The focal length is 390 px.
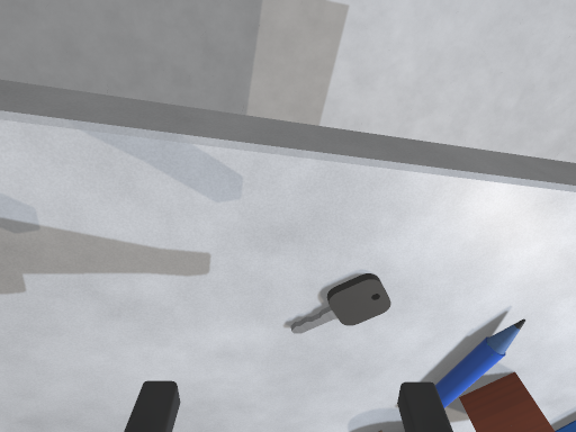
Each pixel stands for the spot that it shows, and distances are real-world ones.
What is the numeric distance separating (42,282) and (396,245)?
14.1 centimetres

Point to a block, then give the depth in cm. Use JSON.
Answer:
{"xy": [504, 407], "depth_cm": 22.4}

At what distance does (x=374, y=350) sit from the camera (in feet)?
0.667

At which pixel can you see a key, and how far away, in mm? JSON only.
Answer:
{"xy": [350, 304], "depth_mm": 175}

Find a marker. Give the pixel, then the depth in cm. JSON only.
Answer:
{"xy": [476, 363], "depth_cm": 20.6}

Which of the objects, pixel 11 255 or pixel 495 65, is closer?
pixel 11 255

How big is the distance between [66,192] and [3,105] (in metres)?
0.031

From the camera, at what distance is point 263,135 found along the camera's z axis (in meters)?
0.139

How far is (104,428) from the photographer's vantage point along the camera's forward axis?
0.213 metres

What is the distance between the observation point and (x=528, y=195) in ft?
0.514

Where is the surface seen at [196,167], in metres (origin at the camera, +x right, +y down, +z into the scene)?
(-0.031, -0.016, 0.132)

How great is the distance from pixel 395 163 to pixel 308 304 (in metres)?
0.074

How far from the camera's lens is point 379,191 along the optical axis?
14.7 cm

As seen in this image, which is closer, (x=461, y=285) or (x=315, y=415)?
(x=461, y=285)

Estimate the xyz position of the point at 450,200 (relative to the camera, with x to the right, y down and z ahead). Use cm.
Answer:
(6.3, -0.6, 15.3)

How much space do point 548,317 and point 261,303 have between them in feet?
0.499

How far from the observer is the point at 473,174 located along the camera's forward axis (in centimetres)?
14.9

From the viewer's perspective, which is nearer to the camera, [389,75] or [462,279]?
[462,279]

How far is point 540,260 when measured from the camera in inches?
7.06

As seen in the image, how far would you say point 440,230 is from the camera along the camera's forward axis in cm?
16.1
